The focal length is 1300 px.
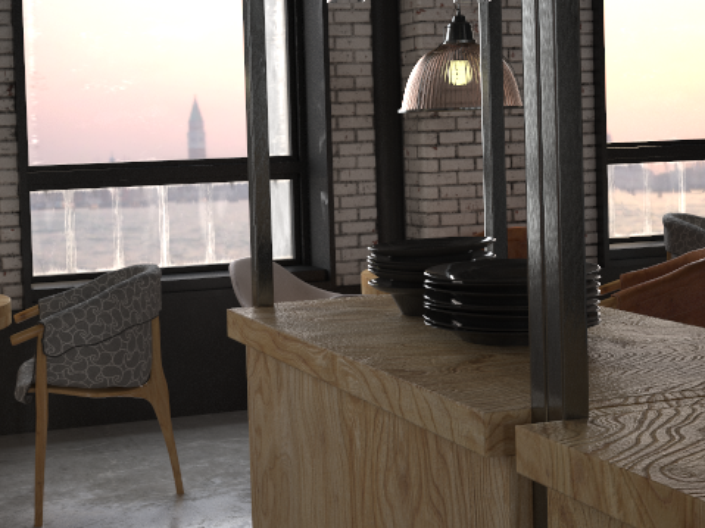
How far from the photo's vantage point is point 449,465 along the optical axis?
195 centimetres

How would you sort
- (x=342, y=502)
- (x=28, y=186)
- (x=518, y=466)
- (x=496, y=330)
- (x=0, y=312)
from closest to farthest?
(x=518, y=466) < (x=496, y=330) < (x=342, y=502) < (x=0, y=312) < (x=28, y=186)

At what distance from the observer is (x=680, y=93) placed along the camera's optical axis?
7.91 m

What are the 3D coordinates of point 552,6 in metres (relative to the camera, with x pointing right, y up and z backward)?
(0.25, 0.33, -1.66)

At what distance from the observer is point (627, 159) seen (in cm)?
776

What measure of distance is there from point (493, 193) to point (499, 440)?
133cm

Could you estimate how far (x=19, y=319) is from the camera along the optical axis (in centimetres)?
522

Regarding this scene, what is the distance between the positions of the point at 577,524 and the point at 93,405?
4966mm

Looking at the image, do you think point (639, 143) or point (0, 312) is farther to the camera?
point (639, 143)

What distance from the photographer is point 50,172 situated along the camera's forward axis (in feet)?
21.0

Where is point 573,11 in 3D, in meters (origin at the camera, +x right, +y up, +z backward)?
(0.28, 0.32, -1.67)

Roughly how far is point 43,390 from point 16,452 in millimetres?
1274

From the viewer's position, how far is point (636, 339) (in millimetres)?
2320

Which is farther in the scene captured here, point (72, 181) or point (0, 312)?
point (72, 181)

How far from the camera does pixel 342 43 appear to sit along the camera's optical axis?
6727 millimetres

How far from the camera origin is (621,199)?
25.6 ft

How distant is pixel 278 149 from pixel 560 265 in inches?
210

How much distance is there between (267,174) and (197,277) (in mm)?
3799

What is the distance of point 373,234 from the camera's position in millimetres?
6888

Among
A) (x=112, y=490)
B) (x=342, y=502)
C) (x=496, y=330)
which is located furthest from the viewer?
(x=112, y=490)

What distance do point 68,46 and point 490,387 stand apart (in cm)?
499

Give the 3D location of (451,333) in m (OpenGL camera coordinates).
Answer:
(0.18, -0.13, -2.43)

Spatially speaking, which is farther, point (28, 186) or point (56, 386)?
point (28, 186)
